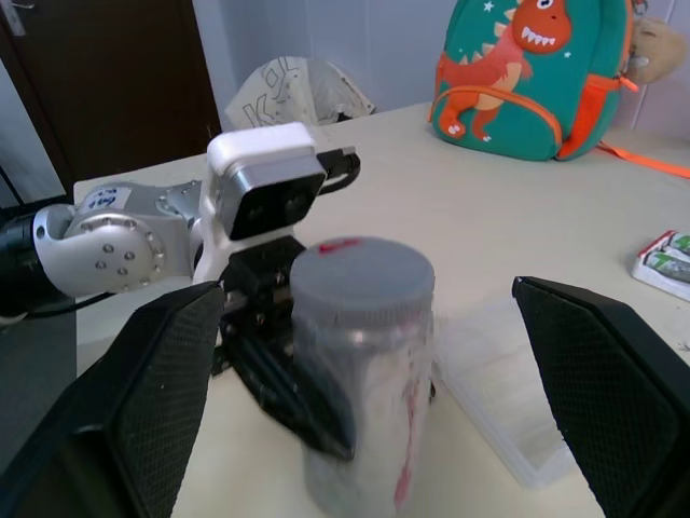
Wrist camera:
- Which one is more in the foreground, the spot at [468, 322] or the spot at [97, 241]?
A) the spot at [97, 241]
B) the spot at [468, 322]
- A
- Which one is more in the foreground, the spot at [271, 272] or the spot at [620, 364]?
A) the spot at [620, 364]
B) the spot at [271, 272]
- A
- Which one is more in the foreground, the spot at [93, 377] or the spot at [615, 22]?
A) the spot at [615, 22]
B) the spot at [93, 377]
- B
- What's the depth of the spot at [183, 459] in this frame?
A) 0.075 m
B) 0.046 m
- A
